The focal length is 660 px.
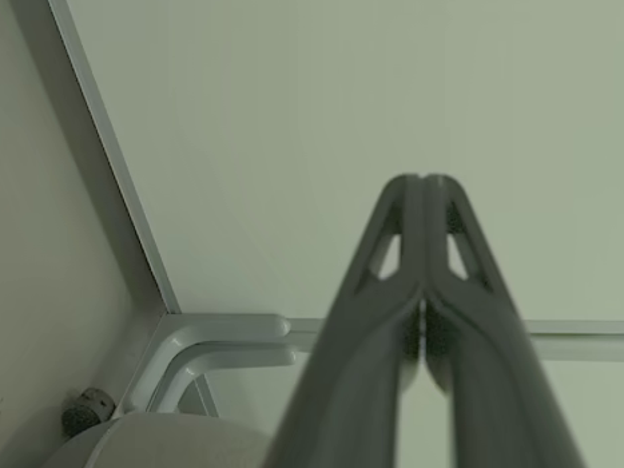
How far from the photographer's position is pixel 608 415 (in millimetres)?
962

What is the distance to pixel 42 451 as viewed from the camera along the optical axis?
2.761 ft

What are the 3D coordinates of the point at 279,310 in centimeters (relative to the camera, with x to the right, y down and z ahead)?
(-4.0, 10.7, 96.2)

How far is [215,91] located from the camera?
2.425ft

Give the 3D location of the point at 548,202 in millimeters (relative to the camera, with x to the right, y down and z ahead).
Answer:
(283, -37, 749)

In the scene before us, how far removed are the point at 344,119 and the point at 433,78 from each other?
0.12m

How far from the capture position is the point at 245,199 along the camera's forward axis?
83.6 centimetres

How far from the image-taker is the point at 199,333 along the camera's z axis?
0.99 meters

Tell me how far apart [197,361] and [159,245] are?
21.5cm

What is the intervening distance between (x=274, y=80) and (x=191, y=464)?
0.41 meters

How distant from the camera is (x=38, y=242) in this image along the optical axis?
81.5 centimetres

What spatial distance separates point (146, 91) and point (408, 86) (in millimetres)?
297

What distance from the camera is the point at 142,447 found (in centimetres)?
74.1

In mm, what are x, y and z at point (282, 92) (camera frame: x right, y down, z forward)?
(-30, -157, 722)

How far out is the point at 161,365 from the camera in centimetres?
96.3

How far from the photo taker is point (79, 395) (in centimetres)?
91.3

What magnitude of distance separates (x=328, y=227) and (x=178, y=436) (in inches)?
11.45
